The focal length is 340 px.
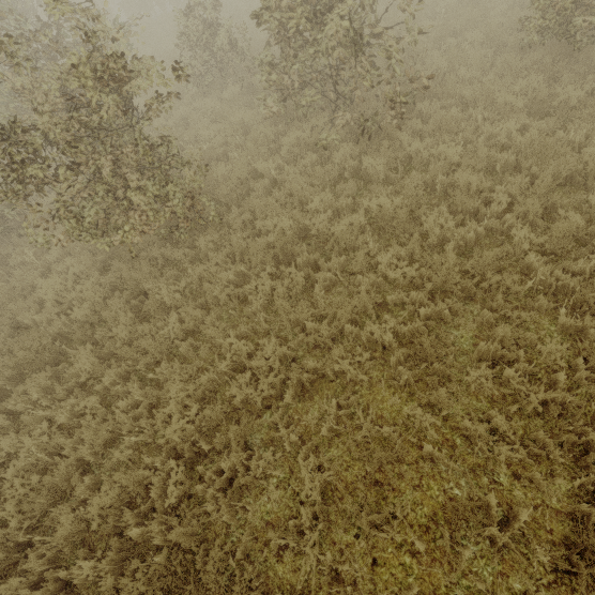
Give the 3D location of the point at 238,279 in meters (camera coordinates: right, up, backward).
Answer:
(-1.07, 0.33, -6.27)

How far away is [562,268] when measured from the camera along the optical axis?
4723 millimetres

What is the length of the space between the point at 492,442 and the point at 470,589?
1.45 metres

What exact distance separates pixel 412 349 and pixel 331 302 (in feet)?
5.32

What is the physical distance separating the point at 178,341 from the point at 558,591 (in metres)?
5.57

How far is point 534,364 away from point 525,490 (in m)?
1.41

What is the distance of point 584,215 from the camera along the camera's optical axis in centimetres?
517

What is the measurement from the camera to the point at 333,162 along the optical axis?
7.39 meters

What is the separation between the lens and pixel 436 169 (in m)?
6.55

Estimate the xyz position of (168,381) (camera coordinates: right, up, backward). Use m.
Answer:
(-1.98, -1.28, -5.39)

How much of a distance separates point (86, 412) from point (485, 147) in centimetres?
822

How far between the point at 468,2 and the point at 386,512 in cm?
1413

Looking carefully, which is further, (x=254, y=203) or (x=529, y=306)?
(x=254, y=203)

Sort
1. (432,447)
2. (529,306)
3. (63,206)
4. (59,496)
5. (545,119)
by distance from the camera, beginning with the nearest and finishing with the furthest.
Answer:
(432,447) → (529,306) → (59,496) → (63,206) → (545,119)

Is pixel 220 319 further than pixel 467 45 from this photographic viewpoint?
No

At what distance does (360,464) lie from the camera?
4325 mm

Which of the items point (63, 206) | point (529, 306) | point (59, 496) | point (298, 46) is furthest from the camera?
point (298, 46)

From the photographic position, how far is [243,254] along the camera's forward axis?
22.1 ft

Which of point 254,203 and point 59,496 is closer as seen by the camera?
point 59,496

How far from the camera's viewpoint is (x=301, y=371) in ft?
16.8

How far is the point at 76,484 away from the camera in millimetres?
4890

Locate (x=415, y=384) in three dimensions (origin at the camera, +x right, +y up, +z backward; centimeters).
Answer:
(162, -118, -467)

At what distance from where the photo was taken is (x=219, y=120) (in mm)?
9435
